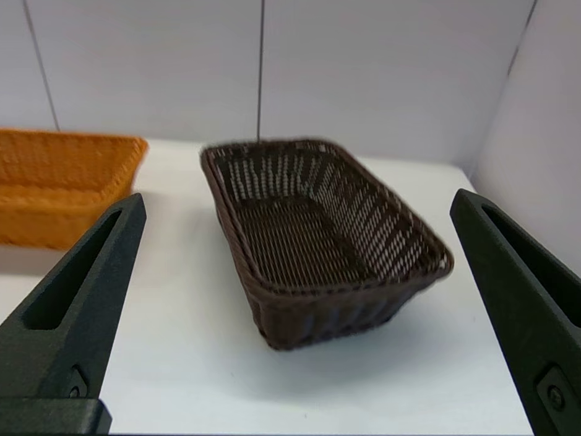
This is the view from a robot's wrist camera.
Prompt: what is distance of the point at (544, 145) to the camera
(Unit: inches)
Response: Roughly 21.7 in from the viewpoint.

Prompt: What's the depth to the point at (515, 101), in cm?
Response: Maybe 62.6 cm.

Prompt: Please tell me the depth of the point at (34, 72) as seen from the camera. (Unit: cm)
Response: Depth: 67.5 cm.

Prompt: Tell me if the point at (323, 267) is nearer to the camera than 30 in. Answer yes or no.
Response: Yes

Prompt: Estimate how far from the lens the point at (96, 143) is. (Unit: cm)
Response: 53.5 cm.

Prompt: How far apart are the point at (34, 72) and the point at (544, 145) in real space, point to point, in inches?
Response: ~32.0 in

